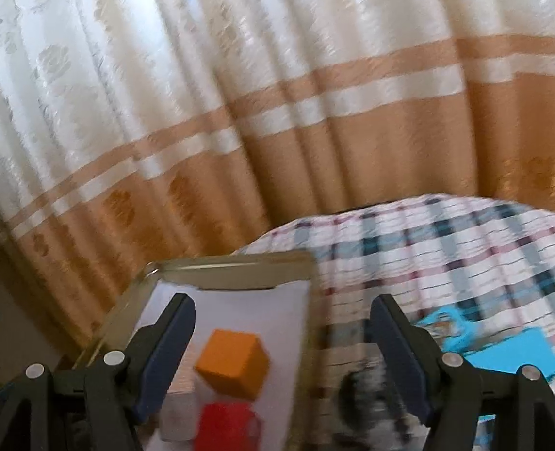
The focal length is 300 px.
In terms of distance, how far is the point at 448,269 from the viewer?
0.794 ft

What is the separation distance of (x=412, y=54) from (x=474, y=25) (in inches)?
4.55

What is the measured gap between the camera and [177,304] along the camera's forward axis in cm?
9.9

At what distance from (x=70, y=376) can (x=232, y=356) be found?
14.0 centimetres

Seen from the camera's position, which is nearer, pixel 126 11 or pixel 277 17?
pixel 277 17

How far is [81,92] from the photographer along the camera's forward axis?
44.9cm

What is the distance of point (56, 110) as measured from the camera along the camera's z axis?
16.74 inches

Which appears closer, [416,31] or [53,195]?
[416,31]

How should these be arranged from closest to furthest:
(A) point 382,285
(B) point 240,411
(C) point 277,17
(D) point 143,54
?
(B) point 240,411
(A) point 382,285
(C) point 277,17
(D) point 143,54

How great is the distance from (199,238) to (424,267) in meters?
0.37

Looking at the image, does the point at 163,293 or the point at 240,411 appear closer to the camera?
the point at 240,411

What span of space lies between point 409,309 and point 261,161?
30.2 centimetres

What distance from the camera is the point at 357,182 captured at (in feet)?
1.30

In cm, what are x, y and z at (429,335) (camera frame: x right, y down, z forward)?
(4.7, 3.4, 7.9)

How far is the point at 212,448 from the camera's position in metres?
0.14

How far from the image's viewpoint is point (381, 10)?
278 millimetres

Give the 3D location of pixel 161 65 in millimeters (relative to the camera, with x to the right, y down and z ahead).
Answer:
(-203, -276, 436)

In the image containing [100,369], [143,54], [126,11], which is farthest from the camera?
[143,54]

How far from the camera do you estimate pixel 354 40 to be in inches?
11.99

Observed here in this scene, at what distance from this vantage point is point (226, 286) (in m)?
0.31

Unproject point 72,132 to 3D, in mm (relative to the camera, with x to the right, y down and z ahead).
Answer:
(-398, -178, 457)

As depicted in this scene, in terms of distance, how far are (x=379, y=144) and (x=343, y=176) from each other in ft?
0.23

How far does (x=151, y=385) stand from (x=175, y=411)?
10.4cm
